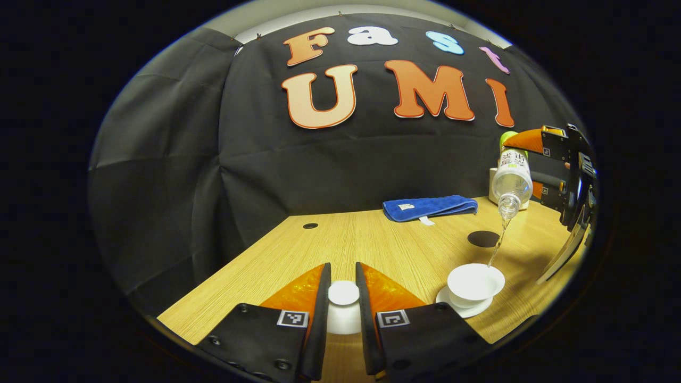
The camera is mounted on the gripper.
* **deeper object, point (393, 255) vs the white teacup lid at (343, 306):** point (393, 255)
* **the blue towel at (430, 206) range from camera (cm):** 54.9
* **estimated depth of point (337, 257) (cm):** 35.5
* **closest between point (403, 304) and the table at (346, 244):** point (403, 304)
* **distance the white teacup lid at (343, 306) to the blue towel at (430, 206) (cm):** 56.1
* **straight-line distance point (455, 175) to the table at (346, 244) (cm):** 52.0
